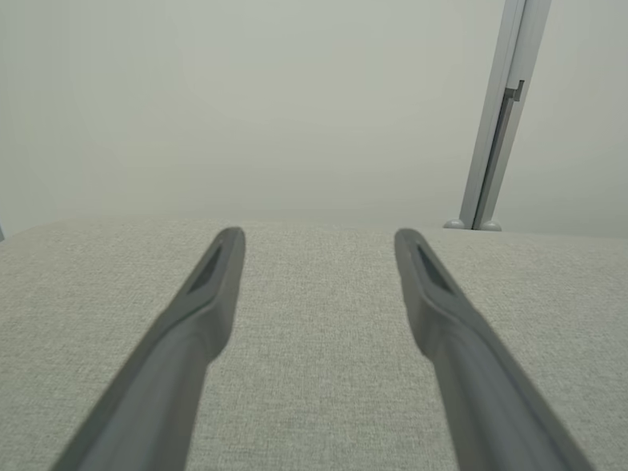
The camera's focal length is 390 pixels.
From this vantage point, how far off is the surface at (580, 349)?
about 276 mm

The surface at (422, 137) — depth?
about 692 mm

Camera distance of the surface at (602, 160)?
about 678 mm

